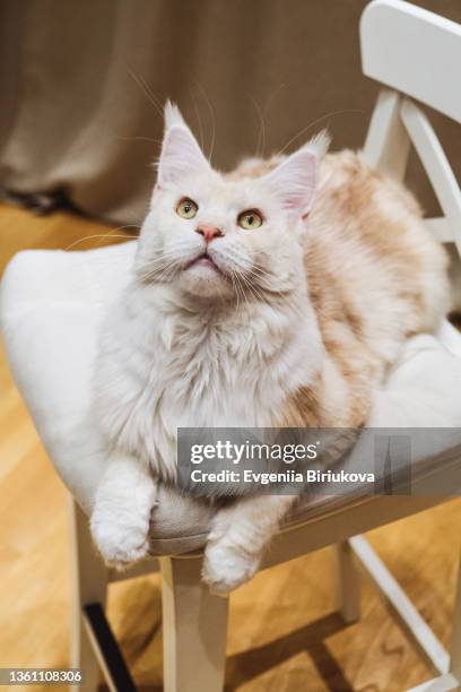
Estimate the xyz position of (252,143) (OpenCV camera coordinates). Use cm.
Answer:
(5, -50, 198)

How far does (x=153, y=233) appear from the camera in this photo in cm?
72

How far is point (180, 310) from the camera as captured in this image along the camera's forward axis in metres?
0.72

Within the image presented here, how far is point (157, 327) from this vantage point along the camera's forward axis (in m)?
0.72

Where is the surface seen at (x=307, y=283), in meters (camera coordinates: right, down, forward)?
(0.08, -0.07, 0.84)

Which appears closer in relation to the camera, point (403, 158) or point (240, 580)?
point (240, 580)

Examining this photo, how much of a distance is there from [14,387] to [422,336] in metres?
1.07

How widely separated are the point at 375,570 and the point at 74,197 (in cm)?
141

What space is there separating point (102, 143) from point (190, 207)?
60.1 inches

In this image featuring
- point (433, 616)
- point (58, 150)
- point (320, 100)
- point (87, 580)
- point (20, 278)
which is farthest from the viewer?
point (58, 150)

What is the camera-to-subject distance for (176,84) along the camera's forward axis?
6.68 feet

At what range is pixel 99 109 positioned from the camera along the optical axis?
2131mm

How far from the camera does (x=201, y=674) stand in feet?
2.89

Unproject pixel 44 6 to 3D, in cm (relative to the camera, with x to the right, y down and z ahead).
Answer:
(-48, -87, 205)

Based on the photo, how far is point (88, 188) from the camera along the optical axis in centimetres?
221

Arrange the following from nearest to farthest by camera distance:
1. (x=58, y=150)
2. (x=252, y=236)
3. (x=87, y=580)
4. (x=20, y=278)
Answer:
(x=252, y=236) < (x=20, y=278) < (x=87, y=580) < (x=58, y=150)

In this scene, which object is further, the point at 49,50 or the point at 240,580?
the point at 49,50

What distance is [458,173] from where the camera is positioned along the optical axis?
1.70 m

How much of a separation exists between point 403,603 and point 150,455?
2.18 feet

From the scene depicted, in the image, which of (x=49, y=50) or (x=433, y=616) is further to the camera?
(x=49, y=50)

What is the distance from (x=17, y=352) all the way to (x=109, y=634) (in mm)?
497

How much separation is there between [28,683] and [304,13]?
142cm

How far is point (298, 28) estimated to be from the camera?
1759 millimetres
